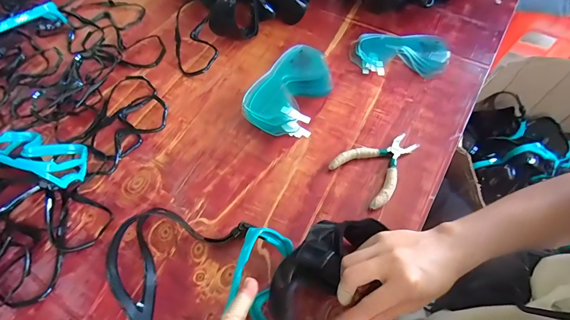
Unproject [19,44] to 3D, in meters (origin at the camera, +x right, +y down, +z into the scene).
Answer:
(-0.507, -0.221, 0.584)

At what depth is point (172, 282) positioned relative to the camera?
0.384 metres

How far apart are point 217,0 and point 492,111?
789 millimetres

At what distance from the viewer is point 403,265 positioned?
0.287 m

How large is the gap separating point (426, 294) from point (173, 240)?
1.012 ft

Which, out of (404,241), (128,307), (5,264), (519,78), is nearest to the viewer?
(404,241)

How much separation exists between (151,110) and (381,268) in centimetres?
43.0

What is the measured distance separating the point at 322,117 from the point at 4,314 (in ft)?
1.614

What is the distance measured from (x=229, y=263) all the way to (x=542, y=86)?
0.881m

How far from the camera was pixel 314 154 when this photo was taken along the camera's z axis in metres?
0.466

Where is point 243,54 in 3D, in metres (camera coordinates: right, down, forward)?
(-0.079, -0.200, 0.578)

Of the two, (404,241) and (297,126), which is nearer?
(404,241)

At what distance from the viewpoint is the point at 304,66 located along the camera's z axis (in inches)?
19.11

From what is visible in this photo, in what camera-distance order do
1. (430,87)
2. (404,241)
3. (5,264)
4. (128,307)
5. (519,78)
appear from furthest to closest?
1. (519,78)
2. (430,87)
3. (5,264)
4. (128,307)
5. (404,241)

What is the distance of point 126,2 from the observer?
654 mm

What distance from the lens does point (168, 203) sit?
1.432 feet

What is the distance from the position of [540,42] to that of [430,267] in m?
1.562

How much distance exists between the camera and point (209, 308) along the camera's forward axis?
369 millimetres

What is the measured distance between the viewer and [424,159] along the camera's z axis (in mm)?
454

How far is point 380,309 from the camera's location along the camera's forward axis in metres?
0.288

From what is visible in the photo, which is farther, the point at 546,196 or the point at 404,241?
the point at 546,196

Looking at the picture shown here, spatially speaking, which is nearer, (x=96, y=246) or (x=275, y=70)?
(x=96, y=246)

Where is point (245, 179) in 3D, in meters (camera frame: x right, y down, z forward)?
(-0.058, 0.028, 0.452)
